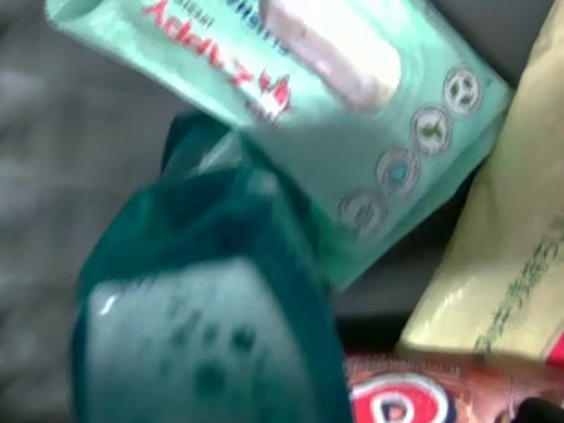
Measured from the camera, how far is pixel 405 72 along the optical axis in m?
0.166

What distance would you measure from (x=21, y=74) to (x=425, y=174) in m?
0.128

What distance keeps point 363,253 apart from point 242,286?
0.342ft

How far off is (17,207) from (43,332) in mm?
48

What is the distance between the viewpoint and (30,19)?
17.9cm

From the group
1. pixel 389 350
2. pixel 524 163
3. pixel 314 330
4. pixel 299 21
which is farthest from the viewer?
pixel 389 350

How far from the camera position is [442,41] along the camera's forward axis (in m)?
0.170

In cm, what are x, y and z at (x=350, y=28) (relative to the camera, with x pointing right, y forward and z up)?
(1.8, 16.2, 4.9)

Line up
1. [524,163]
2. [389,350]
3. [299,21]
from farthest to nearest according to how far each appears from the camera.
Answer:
[389,350], [524,163], [299,21]

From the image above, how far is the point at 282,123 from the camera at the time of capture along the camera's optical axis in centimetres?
16.0

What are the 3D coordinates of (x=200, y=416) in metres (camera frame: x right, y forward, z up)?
(-0.009, 0.066, -0.023)

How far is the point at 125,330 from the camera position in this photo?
0.229 feet

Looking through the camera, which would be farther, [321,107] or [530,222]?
[530,222]

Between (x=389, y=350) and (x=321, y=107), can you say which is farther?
(x=389, y=350)

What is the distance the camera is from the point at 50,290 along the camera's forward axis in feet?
0.672

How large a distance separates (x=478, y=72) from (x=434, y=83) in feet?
0.050

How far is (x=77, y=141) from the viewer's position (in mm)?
192

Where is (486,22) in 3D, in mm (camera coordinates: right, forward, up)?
(62, 193, 58)

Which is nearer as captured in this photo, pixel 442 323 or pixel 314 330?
pixel 314 330

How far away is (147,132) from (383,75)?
7.8cm

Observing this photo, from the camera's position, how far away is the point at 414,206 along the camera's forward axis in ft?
0.573

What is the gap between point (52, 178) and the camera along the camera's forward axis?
0.636ft

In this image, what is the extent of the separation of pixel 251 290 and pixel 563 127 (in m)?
0.137
